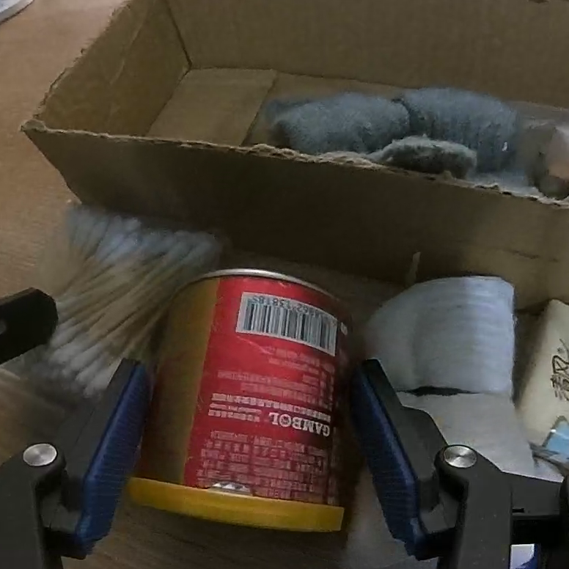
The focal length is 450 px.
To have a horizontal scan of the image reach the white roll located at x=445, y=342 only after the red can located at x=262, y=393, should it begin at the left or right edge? left
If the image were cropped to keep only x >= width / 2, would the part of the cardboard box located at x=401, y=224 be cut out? no
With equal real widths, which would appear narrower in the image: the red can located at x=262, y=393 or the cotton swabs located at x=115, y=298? the cotton swabs
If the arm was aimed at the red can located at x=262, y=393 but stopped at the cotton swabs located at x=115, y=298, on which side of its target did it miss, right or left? left
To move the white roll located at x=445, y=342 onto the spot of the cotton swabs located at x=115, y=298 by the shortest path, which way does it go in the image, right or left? left
